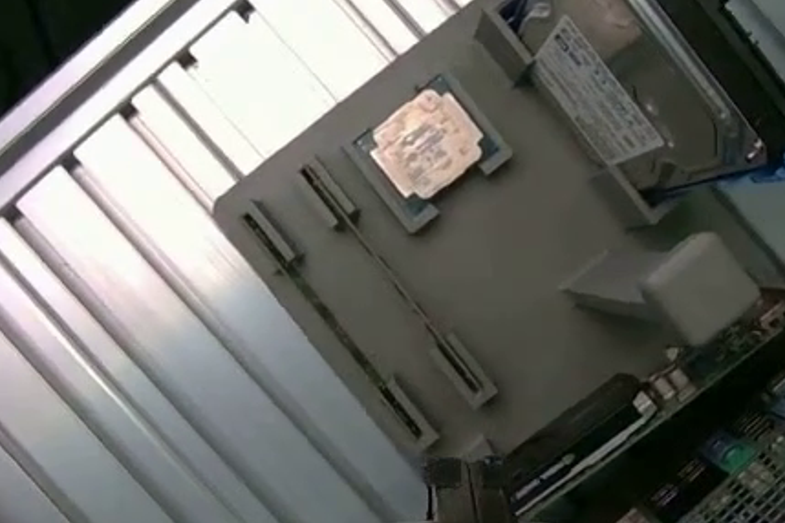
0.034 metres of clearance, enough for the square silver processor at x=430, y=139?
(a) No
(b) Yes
(a) No

